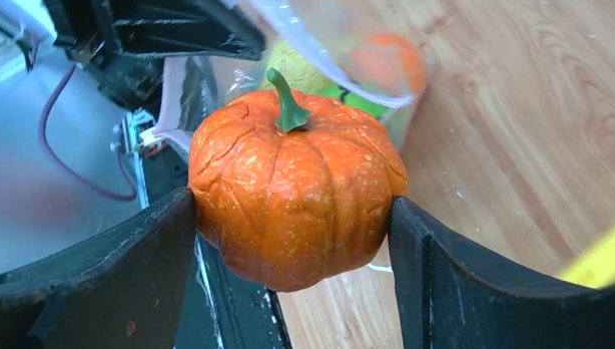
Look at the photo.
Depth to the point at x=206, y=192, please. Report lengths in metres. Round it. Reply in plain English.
Along the camera's viewing axis, the point at x=206, y=192 is 0.13 m out.
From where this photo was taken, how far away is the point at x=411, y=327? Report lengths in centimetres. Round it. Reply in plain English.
From the viewpoint of this photo, the point at x=411, y=327 is 11 cm away.
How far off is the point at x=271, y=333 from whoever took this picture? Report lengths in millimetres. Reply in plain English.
The distance between the lens and the point at x=271, y=333 is 443 mm.
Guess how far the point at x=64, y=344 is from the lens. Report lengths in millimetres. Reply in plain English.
Looking through the camera, the point at x=64, y=344 is about 70 mm away.
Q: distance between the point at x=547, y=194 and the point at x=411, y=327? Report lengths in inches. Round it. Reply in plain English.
The estimated distance from the point at x=411, y=327 to the point at x=547, y=194 is 14 in.
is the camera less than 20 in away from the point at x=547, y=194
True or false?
True
